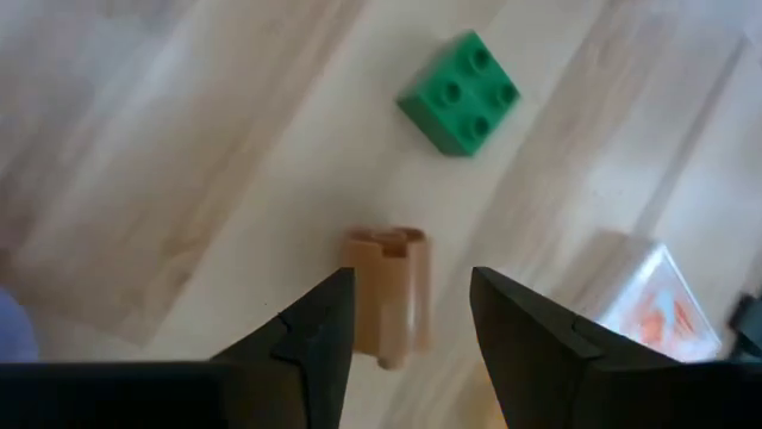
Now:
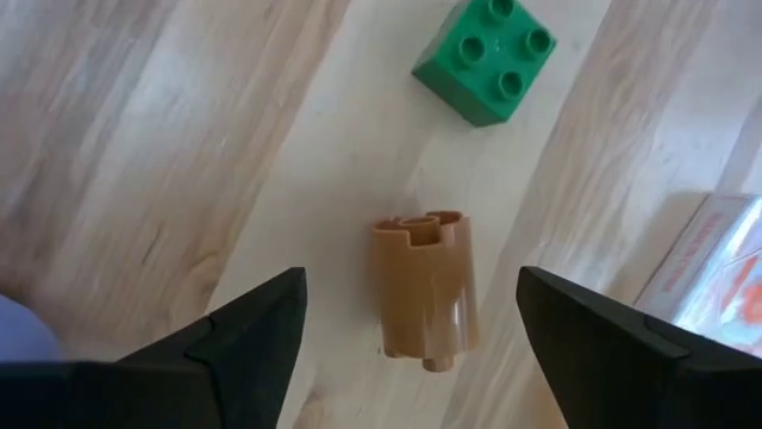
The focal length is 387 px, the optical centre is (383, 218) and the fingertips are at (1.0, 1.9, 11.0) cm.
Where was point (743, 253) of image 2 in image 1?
[646, 289]
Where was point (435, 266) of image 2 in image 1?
[399, 276]
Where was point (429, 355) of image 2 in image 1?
[383, 354]
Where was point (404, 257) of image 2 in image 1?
[375, 267]
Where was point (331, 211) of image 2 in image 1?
[309, 216]
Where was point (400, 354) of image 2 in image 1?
[357, 351]
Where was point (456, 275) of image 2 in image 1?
[415, 286]
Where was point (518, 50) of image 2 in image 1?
[489, 98]
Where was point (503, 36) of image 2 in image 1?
[478, 86]
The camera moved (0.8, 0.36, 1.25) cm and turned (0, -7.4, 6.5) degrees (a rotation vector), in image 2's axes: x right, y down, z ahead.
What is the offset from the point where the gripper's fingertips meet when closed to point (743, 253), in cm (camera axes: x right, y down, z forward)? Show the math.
Match in image 1: (646, 289)
Lens distortion: small
Corrected for the turn = (646, 289) rotated by (0, 7.4, -6.5) degrees = (734, 260)
Parallax in x = 734 - 743 = -9 px, too small to triangulate
Depth by eye ~ 14.7 cm
Right of the camera ~ 13.9 cm
Down from the camera ~ 1.4 cm
Offset = (right, down, depth) - fingertips = (13.9, 1.4, 14.7) - (1.0, 1.9, 11.0) = (12.9, -0.5, 3.7) cm
Is that point where the fingertips would close? no
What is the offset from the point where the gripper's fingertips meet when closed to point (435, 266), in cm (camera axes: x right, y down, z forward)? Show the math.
Match in image 1: (399, 276)
Lens distortion: small
Corrected for the turn = (399, 276) rotated by (0, 7.4, -6.5) degrees = (456, 272)
Parallax in x = 456 - 435 = 21 px
Pixels from centre = 456 - 383 = 73 px
Depth = (focal length * move right - pixels from centre * move ahead) / parallax = (387 * 0.8 - 73 * 1.25) / 21 = (309.6 - 91.25) / 21 = 218.35 / 21 = 10.4 cm
Right of the camera = (x - centre x) * depth / focal length = (435 - 383) * 10.4 / 387 = 1.4 cm
Down from the camera = (y - centre y) * depth / focal length = (266 - 218) * 10.4 / 387 = 1.3 cm
Offset = (right, down, depth) - fingertips = (1.4, 1.3, 10.4) - (1.0, 1.9, 11.0) = (0.4, -0.6, -0.6) cm
Is that point where the fingertips would close? yes
